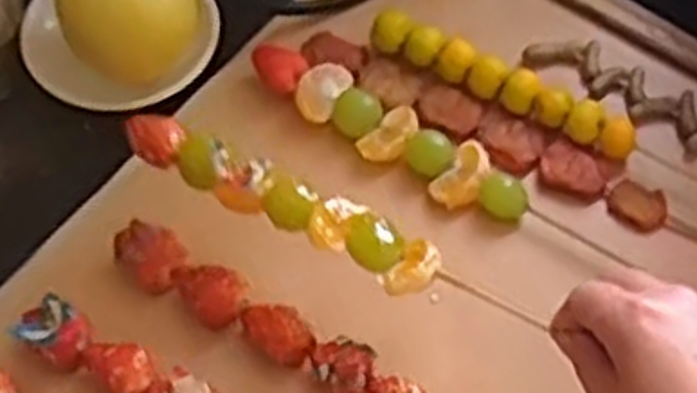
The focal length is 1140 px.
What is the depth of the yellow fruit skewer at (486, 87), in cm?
64.4
